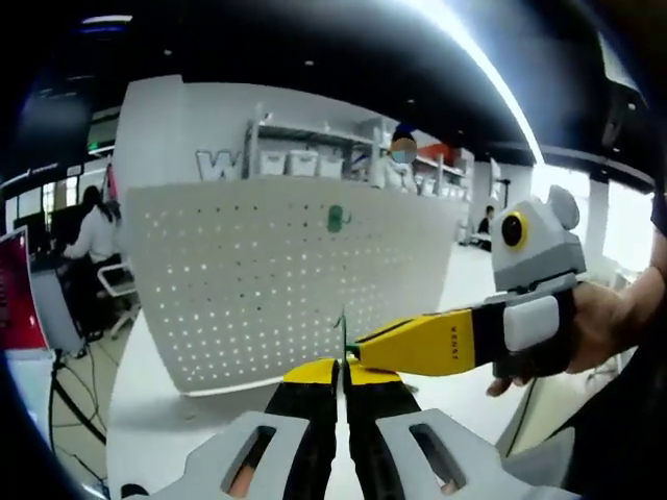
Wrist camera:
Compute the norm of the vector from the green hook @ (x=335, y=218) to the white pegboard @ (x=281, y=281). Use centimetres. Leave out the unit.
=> 13.2
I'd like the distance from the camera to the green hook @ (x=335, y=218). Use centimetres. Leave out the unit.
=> 35.5
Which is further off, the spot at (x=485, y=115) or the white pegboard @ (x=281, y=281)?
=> spot at (x=485, y=115)
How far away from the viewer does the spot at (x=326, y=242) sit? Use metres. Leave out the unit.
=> 0.359
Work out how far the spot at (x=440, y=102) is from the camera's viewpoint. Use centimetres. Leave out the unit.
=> 255.6
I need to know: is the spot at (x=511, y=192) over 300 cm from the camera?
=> yep
